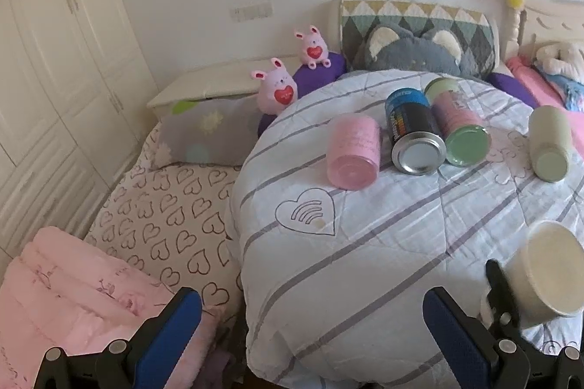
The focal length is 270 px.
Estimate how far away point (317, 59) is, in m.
0.866
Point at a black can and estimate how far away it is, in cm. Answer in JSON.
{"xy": [419, 150], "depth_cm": 26.7}
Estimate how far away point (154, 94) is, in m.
1.604
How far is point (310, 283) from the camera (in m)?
0.233
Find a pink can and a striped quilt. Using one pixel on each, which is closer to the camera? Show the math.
Pink can: at (356, 139), depth: about 27.0 cm
Striped quilt: at (339, 270), depth: about 23.5 cm
Depths: 23.5 < 27.0
Closer to the camera: striped quilt
